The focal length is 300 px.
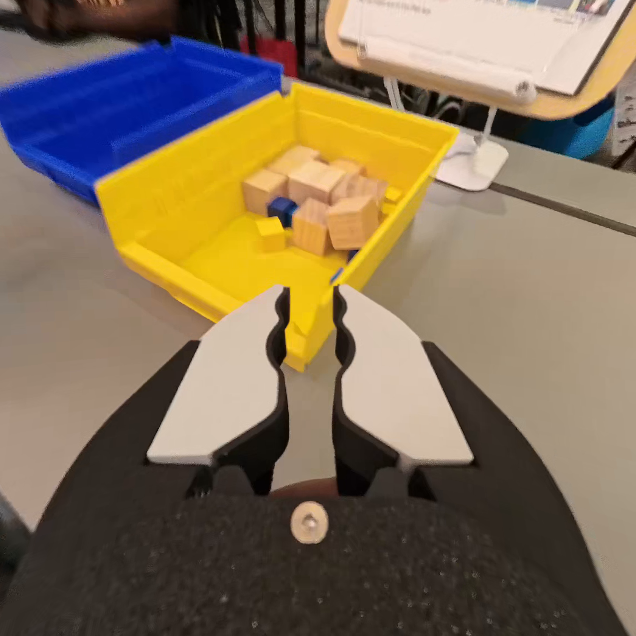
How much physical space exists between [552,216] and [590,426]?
0.292m

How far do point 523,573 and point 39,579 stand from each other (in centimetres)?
7.2

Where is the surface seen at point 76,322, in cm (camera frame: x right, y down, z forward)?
(-22.6, 0.3, 28.2)

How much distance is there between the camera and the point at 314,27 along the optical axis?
3.125m

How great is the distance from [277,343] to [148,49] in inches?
22.98

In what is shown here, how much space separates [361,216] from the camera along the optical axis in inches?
11.35

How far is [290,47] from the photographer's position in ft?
7.055

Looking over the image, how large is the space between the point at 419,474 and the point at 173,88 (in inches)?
25.41

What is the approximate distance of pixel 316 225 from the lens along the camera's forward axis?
1.025ft

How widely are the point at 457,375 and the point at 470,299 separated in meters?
0.268

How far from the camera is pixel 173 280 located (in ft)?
0.824

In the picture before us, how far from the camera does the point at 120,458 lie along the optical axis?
6.2 cm

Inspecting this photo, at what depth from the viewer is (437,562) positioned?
0.046 meters

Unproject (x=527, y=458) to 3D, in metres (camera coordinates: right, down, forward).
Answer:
(0.043, 0.029, 0.064)

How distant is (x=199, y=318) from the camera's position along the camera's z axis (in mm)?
290

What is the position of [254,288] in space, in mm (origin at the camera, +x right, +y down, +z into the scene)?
(-66, -31, 312)

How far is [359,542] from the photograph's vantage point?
0.048 meters

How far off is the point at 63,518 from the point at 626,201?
2.135 feet
